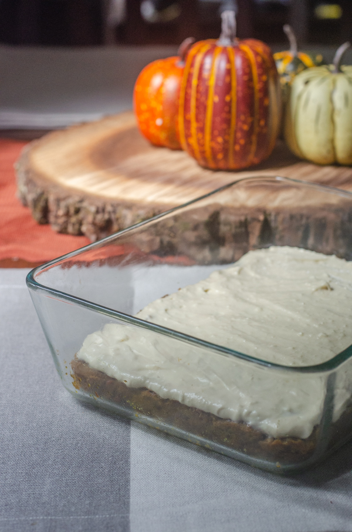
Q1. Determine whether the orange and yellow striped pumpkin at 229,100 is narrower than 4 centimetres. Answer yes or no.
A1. no

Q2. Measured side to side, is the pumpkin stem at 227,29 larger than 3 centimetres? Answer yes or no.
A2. no

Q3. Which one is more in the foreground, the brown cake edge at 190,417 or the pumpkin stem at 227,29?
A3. brown cake edge

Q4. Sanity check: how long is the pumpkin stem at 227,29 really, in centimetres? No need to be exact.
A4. 3

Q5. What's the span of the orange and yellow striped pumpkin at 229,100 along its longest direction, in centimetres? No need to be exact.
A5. 15

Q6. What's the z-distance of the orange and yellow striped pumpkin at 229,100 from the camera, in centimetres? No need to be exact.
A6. 79

